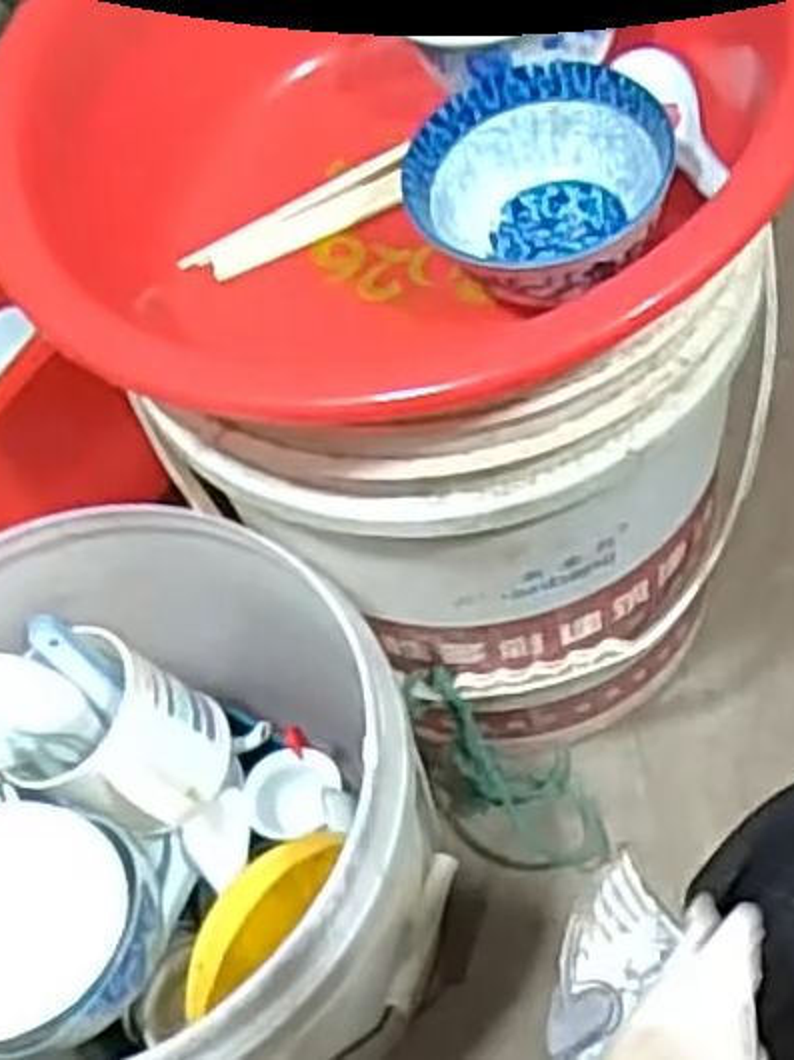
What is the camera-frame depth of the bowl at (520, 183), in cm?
57.0
